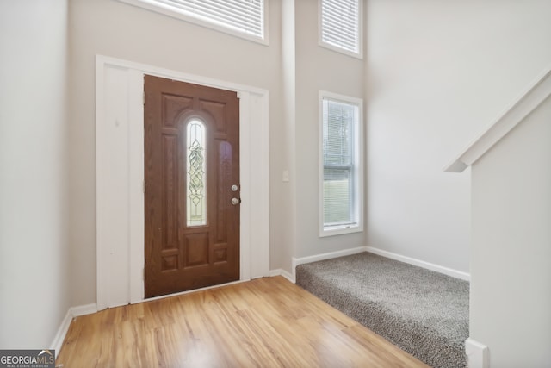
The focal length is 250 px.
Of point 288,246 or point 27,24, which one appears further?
point 288,246

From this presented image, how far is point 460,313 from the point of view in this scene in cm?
174

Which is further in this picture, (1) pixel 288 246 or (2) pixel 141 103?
(1) pixel 288 246

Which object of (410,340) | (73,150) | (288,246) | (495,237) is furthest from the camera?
(288,246)

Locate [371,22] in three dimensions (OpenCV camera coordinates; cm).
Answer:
(124, -208, 324)

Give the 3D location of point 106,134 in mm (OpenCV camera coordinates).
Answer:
(-1459, -423, 2166)

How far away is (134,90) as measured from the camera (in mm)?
2264

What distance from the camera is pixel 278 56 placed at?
2.97 m

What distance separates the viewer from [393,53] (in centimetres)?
296

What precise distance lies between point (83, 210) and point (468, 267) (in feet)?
11.1

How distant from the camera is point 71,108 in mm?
2051

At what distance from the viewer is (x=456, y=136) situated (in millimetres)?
2391

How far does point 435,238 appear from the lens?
2.57 meters

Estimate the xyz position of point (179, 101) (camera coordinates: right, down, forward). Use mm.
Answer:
(-935, -805, 2445)

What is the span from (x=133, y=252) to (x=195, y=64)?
74.8 inches

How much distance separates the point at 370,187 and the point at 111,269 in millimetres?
2958

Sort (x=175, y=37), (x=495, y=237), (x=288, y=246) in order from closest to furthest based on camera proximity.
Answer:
(x=495, y=237) → (x=175, y=37) → (x=288, y=246)

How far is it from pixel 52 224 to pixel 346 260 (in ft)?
8.81

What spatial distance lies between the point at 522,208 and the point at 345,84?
243 cm

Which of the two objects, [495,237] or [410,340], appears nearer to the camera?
[495,237]

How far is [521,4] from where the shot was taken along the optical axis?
2012 mm

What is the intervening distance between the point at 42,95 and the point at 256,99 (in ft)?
6.05

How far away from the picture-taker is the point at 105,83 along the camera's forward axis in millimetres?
2164
